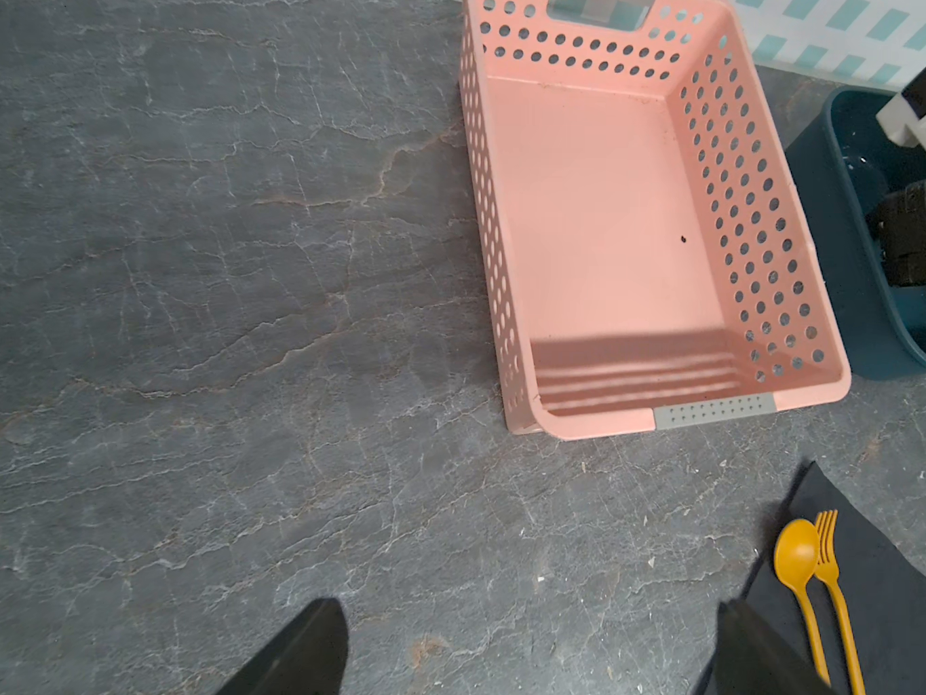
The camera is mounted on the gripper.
Input: Am I, at my fingertips, closer than 10 centimetres to the basket at pixel (665,320)? (yes/no)
Output: no
Input: Sideways distance, fingertips to the fork? A rough figure will do. Don't use digits.
Output: twenty-two centimetres right
Input: How far in the gripper's pointing direction does the fork lie beyond the fingertips? A rough figure will do. Don't use digits.
Output: seventeen centimetres
